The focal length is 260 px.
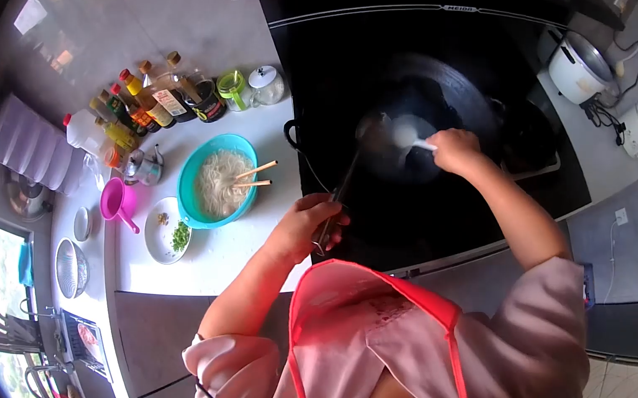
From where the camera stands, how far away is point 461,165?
0.35 meters

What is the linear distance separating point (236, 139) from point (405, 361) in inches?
22.65

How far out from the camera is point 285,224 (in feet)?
1.07

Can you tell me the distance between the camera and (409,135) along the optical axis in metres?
0.53

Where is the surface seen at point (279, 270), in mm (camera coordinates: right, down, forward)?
(-53, 95, 329)

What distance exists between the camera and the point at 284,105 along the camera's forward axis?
0.69m

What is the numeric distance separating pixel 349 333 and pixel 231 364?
0.16 metres

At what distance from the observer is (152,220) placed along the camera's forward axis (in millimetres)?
637

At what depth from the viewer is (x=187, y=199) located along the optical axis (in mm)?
574

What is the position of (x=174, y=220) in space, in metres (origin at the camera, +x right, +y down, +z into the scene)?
(-0.404, 0.065, 0.636)

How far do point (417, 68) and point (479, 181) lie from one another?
1.093 ft

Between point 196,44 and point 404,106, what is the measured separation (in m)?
0.56

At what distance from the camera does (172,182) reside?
723mm

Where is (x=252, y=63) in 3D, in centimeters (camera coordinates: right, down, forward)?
(-19.1, -37.2, 62.8)

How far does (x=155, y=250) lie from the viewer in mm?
613

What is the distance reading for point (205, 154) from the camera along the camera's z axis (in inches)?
23.59
